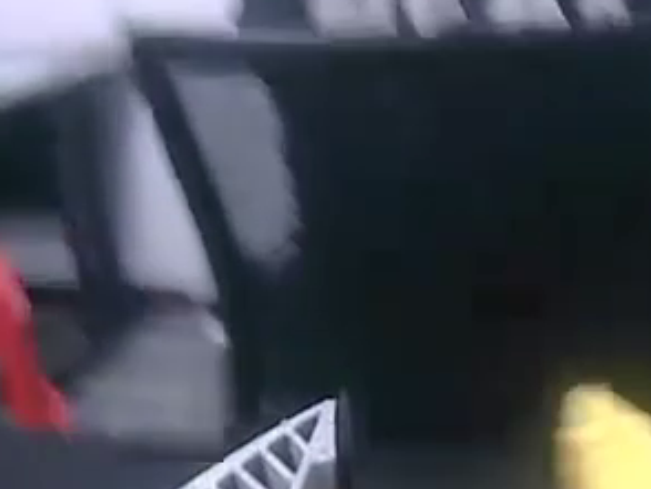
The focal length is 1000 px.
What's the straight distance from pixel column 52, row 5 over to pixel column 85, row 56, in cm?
23.3 cm
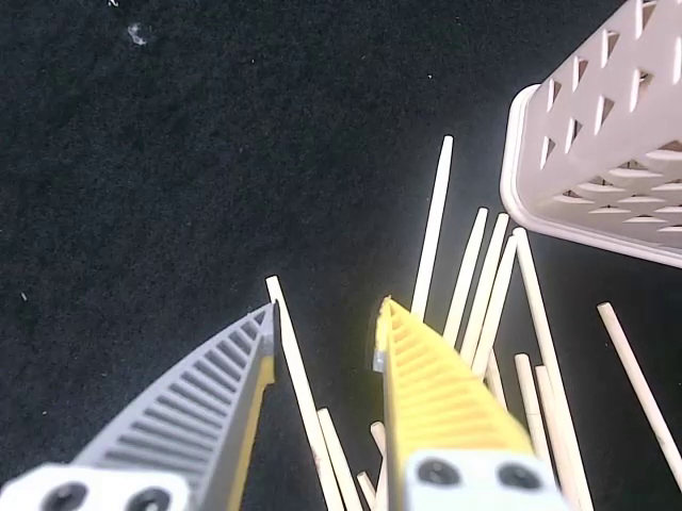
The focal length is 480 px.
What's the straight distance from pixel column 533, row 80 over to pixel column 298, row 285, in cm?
15.4 cm
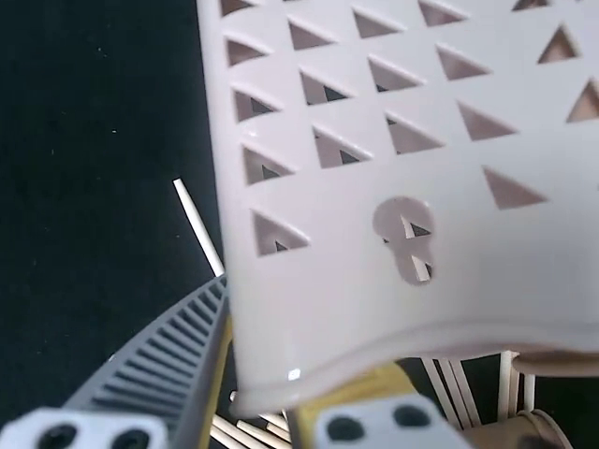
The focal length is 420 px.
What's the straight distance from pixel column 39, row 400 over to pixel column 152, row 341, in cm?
16.1 cm
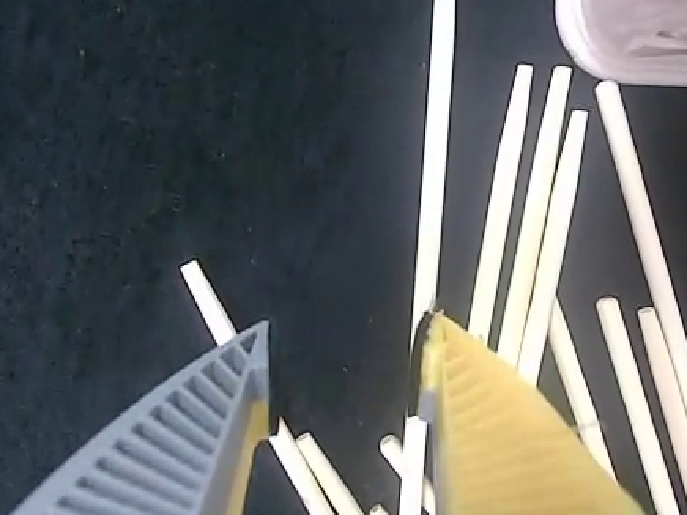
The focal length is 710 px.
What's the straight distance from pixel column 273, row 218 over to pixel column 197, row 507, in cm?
10.3 cm
